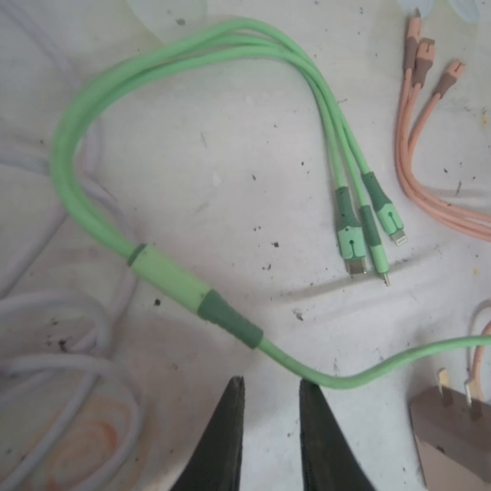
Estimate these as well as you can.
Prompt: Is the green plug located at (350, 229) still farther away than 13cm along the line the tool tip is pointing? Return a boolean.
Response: false

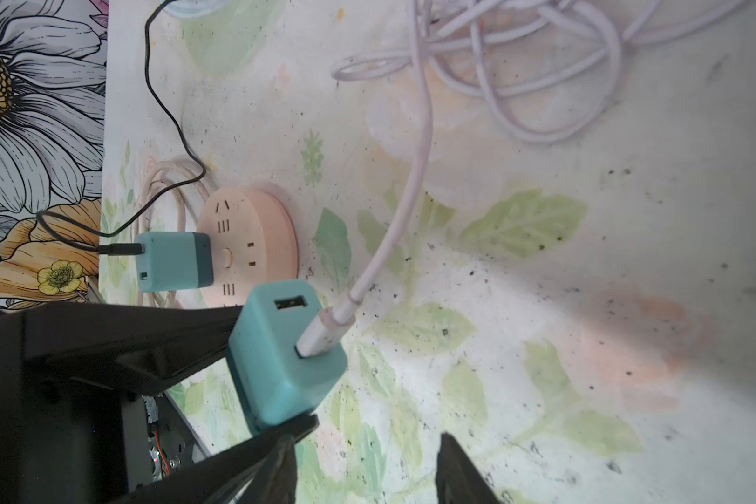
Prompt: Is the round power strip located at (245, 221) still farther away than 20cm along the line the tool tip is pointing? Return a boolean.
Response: false

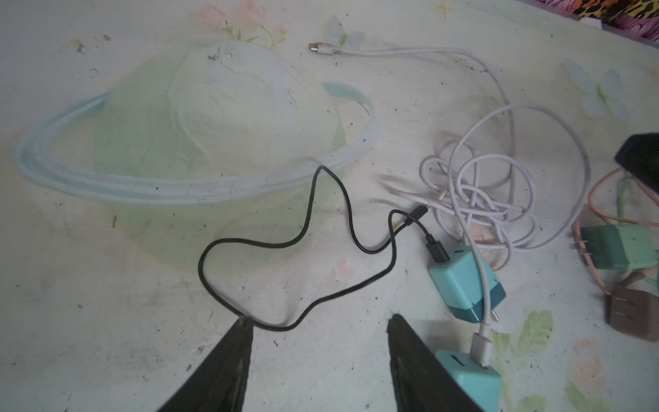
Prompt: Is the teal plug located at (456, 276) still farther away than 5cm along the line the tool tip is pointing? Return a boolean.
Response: true

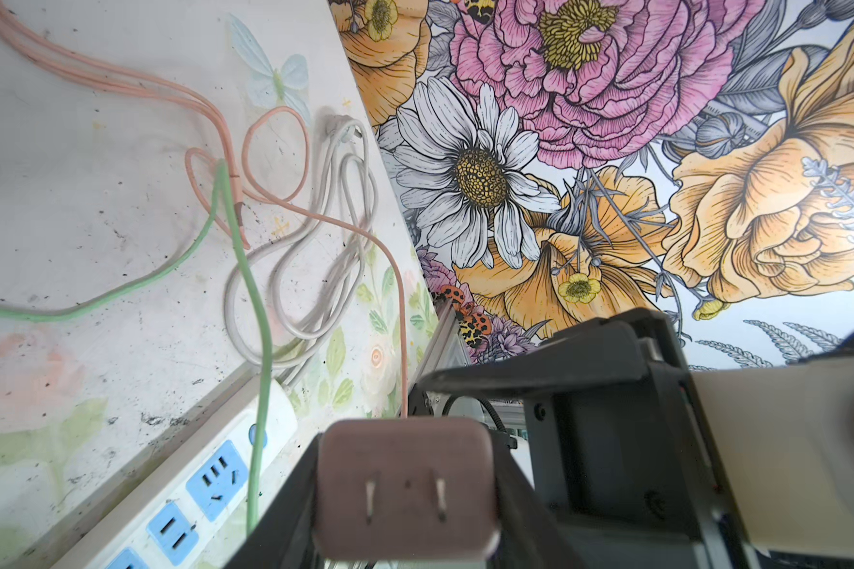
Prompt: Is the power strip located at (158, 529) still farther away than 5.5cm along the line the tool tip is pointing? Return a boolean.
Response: false

